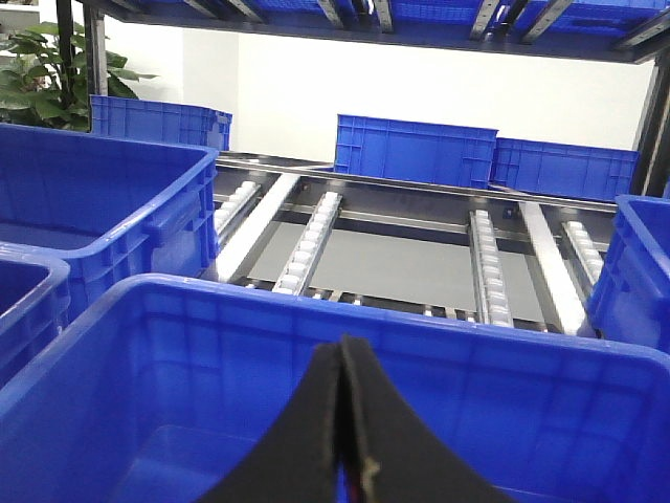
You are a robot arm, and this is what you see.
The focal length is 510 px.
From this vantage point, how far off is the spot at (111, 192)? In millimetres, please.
~776 mm.
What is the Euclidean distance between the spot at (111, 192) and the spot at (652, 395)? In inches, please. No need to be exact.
~28 in.
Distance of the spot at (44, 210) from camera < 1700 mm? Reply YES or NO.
YES.
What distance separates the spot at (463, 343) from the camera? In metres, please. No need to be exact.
~0.39 m.
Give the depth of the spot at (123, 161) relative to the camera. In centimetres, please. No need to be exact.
~75 cm.
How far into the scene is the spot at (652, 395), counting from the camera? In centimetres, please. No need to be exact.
~38 cm.
